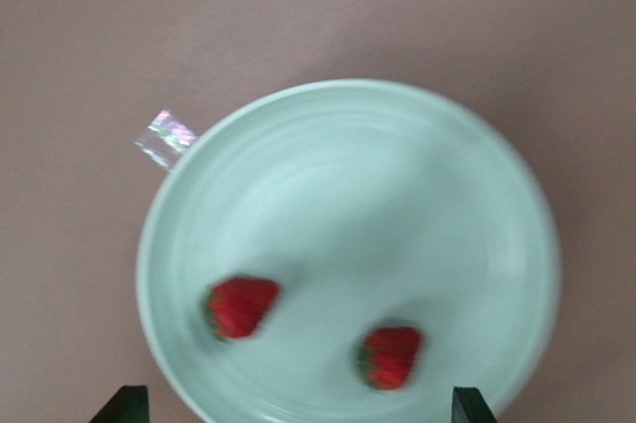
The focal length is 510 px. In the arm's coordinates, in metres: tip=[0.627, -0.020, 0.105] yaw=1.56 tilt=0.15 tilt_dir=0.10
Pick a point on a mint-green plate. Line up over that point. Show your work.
Mint-green plate: pixel (366, 194)
Where the gripper would land: (311, 279)
Gap right in the image ≈ 0.030 m
Gap up in the image ≈ 0.043 m
Image right, in the arm's axes = (cos(yaw), sin(yaw)) = (cos(1.56), sin(1.56)) = (0.011, 1.000)
Image up, in the arm's axes = (-sin(yaw), cos(yaw)) = (-1.000, 0.011)
Move = gap right × image right + gap up × image up = 0.030 × (0.011, 1.000) + 0.043 × (-1.000, 0.011) = (-0.043, 0.030) m
New position = tip + move = (0.627, -0.020) + (-0.043, 0.030) = (0.584, 0.010) m
Length of the move = √((-0.043)² + 0.030²) = 0.052 m
Lined up already (within 0.02 m)? 0.052 ≥ 0.02, so no
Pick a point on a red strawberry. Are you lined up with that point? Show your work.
Red strawberry: pixel (238, 304)
Where the gripper would land: (311, 279)
Gap right in the image ≈ -0.033 m
Gap up in the image ≈ -0.001 m
Image right, in the arm's axes = (cos(yaw), sin(yaw)) = (cos(1.56), sin(1.56)) = (0.011, 1.000)
Image up, in the arm's axes = (-sin(yaw), cos(yaw)) = (-1.000, 0.011)
Move = gap right × image right + gap up × image up = -0.033 × (0.011, 1.000) + (-0.001) × (-1.000, 0.011) = (0.001, -0.033) m
New position = tip + move = (0.627, -0.020) + (0.001, -0.033) = (0.628, -0.053) m
Length of the move = √(0.001² + (-0.033)²) = 0.033 m
Lined up (within 0.02 m)? 0.033 ≥ 0.02, so no
